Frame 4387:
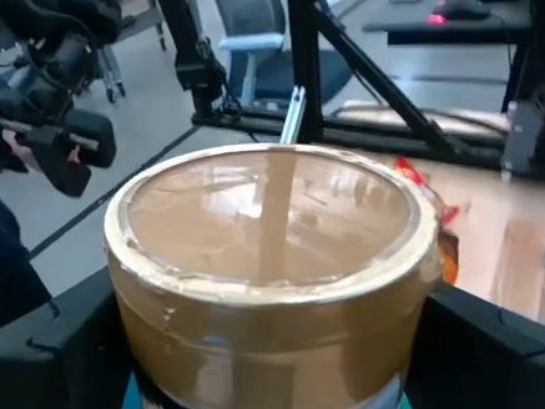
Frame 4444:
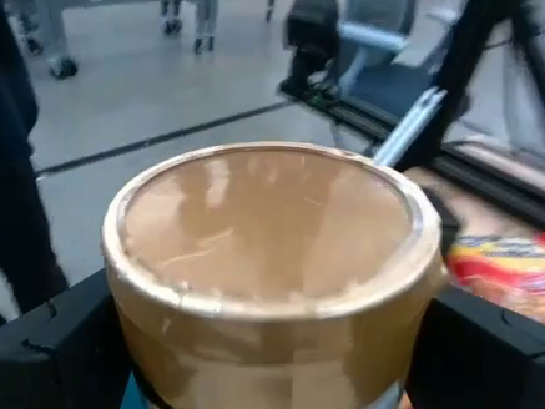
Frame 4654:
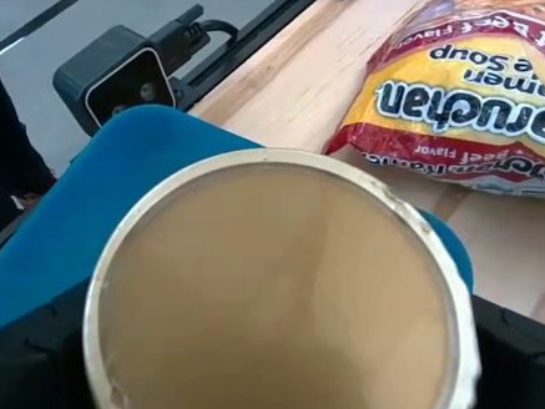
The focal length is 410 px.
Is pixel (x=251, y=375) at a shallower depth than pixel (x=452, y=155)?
yes
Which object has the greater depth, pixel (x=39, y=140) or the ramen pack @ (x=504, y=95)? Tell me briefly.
Ranking pixel (x=39, y=140) and the ramen pack @ (x=504, y=95) by depth, the farther comes out as pixel (x=39, y=140).
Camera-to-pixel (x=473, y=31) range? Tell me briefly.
The camera is separated from pixel (x=473, y=31) by 0.174 m.
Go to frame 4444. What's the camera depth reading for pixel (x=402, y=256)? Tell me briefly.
The camera sees pixel (x=402, y=256) at a depth of 0.072 m.
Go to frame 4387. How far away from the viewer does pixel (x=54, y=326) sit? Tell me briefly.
The distance between the lens and pixel (x=54, y=326) is 0.062 m.
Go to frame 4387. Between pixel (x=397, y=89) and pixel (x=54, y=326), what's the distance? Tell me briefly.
From pixel (x=397, y=89) to pixel (x=54, y=326) it is 0.647 m.
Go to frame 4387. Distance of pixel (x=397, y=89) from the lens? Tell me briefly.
The camera is separated from pixel (x=397, y=89) by 0.638 m.
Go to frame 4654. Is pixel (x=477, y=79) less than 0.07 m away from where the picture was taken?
no
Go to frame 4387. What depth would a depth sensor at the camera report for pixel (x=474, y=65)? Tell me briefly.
The depth of pixel (x=474, y=65) is 2.998 m.
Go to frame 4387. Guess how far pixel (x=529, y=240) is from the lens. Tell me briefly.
Pixel (x=529, y=240) is at a depth of 0.521 m.
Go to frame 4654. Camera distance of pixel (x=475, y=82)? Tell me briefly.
The distance from the camera to pixel (x=475, y=82) is 0.160 m.
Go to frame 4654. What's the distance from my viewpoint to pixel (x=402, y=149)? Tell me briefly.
The z-distance from the camera to pixel (x=402, y=149) is 0.172 m.
